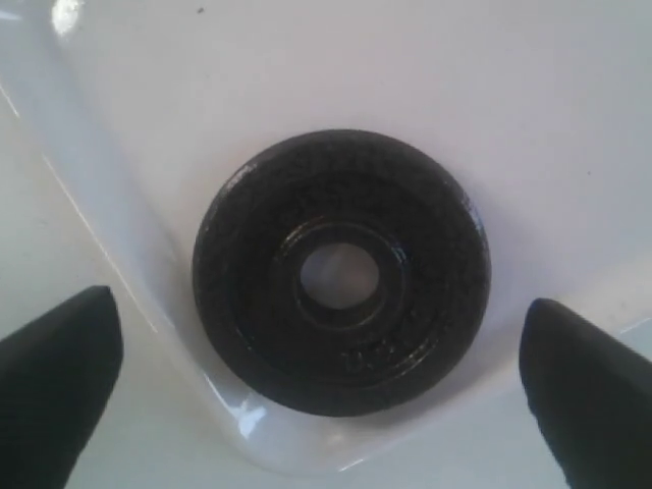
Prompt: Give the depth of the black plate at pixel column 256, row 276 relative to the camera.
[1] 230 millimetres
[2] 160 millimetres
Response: [2] 160 millimetres

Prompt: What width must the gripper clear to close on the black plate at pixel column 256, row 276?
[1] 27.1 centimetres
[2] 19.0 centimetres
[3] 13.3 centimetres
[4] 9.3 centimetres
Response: [4] 9.3 centimetres

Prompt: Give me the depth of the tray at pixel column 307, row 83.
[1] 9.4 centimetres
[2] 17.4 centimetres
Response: [2] 17.4 centimetres

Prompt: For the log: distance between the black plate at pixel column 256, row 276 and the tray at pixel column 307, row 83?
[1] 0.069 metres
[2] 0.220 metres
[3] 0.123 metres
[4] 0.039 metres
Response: [1] 0.069 metres

